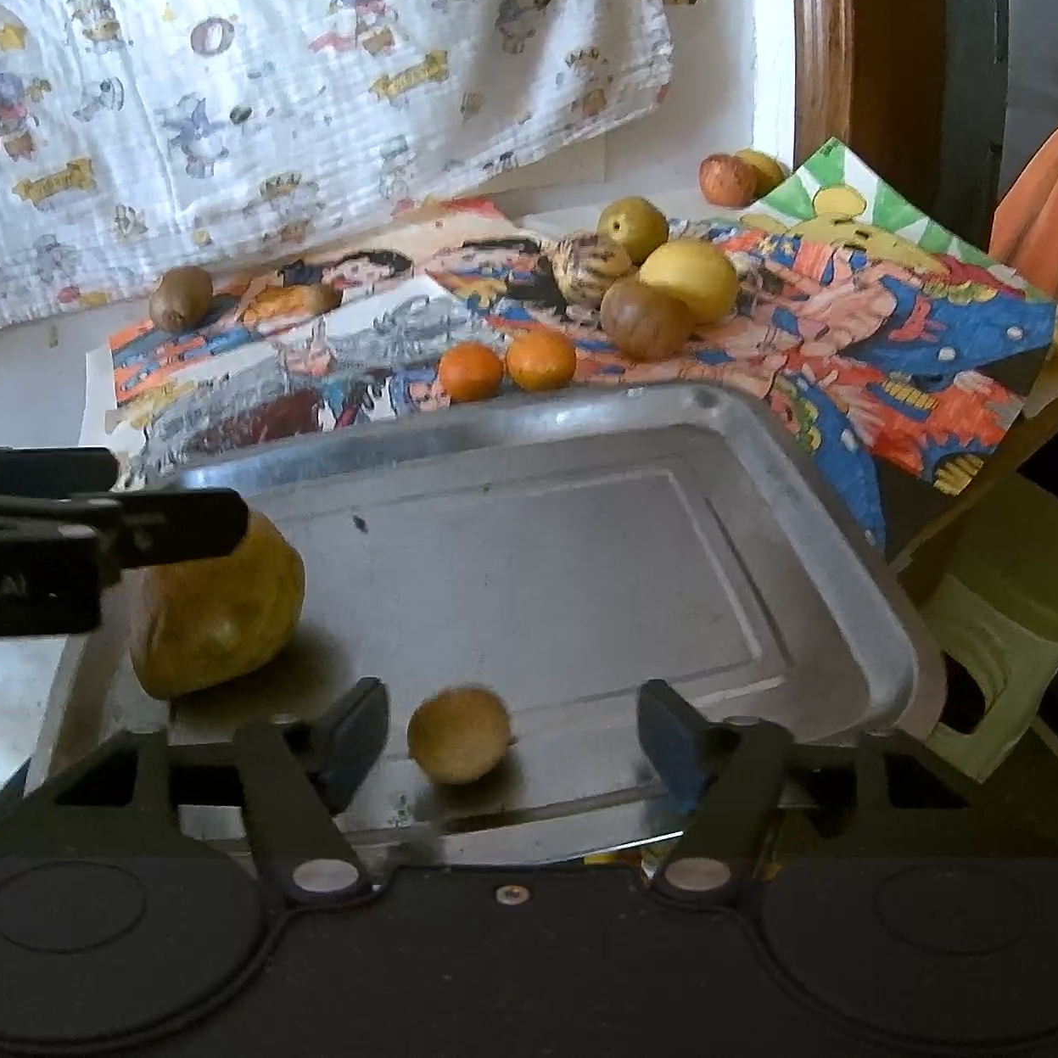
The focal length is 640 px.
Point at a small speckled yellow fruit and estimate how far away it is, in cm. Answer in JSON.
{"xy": [691, 271], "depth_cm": 34.5}
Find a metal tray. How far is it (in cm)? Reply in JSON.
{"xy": [564, 550], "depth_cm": 23.7}
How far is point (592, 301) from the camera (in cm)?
39.3
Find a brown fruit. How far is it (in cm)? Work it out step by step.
Location: (644, 321)
Endpoints: (602, 301), (686, 343)
Size in the image = √((686 − 602)² + (343 − 301)²) = 94 px
Physical size ≈ 5.1 cm
Distance from the camera = focal length × physical size ÷ size in the image = 640 × 5.1 ÷ 94 = 34.7 cm
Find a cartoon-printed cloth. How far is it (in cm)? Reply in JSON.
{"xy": [46, 132], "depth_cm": 31.9}
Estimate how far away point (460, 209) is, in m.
0.547
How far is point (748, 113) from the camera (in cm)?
60.0
